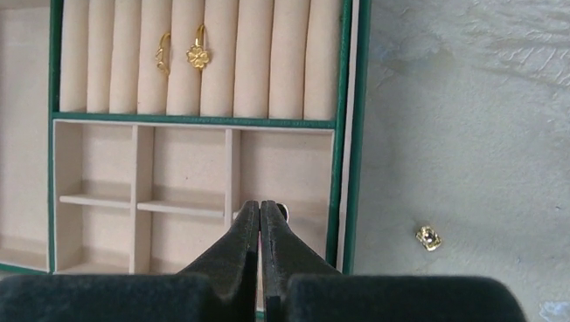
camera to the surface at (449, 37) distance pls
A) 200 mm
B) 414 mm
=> A
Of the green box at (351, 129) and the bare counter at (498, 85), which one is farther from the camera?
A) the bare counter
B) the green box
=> A
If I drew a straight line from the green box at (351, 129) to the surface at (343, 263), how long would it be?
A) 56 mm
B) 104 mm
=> A
